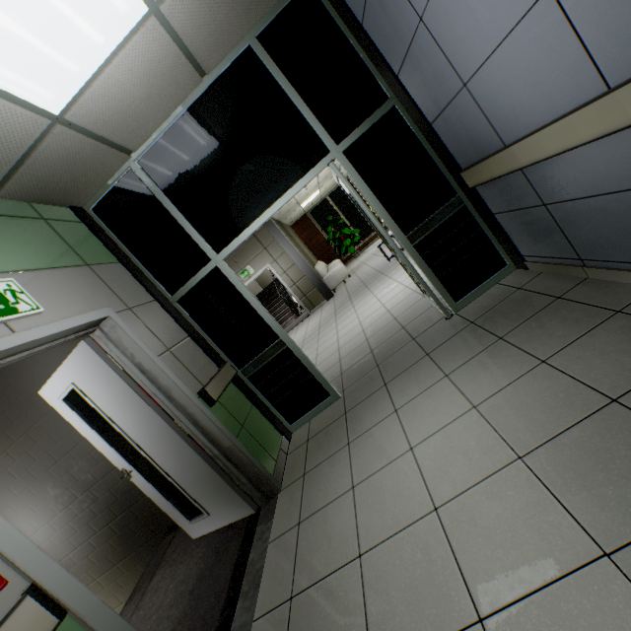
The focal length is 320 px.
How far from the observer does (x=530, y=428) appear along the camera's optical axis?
5.42 ft

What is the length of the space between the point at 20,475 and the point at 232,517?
302 cm

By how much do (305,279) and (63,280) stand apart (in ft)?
26.3

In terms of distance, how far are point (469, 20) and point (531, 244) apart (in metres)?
1.72

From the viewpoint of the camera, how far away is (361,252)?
619 inches

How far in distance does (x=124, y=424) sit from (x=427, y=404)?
2587 mm

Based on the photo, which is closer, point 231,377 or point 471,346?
point 471,346

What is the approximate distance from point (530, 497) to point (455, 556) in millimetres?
425

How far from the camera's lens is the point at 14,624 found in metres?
1.11

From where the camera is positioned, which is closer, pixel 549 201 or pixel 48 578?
pixel 48 578

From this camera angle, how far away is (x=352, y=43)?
282 centimetres

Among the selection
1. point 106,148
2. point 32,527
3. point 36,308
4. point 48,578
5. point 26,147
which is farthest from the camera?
point 32,527

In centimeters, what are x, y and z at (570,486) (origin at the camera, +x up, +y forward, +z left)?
(-71, 131, -106)

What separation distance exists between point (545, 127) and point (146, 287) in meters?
3.41

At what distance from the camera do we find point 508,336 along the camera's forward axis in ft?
7.87

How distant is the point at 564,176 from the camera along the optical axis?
1884 mm

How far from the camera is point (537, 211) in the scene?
2.32 metres

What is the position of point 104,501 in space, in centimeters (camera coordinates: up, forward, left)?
(-231, 392, 263)

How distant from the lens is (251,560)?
233cm

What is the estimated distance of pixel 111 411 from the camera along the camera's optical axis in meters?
2.77

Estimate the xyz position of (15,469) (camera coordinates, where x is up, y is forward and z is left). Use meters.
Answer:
(-1.89, 3.87, 3.68)

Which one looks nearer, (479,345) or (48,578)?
(48,578)

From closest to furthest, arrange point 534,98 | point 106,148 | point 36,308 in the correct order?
point 534,98 < point 36,308 < point 106,148
